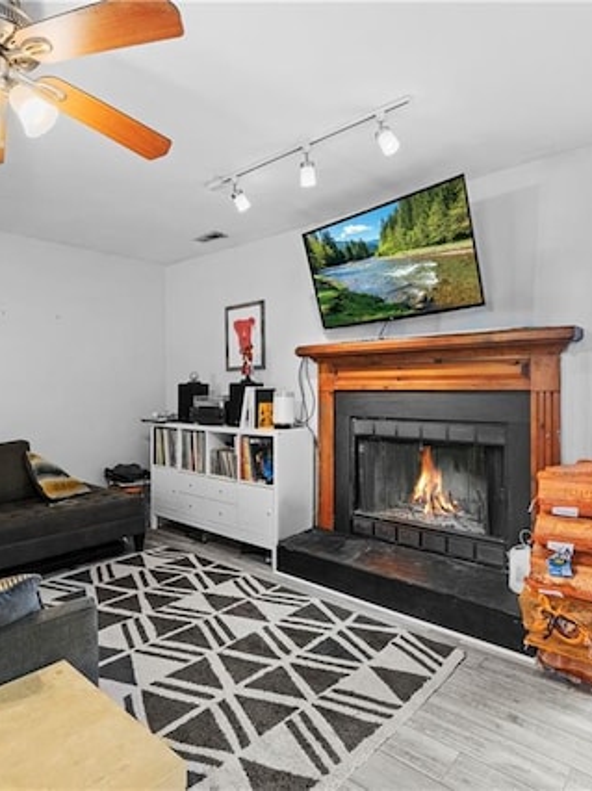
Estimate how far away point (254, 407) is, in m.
3.766
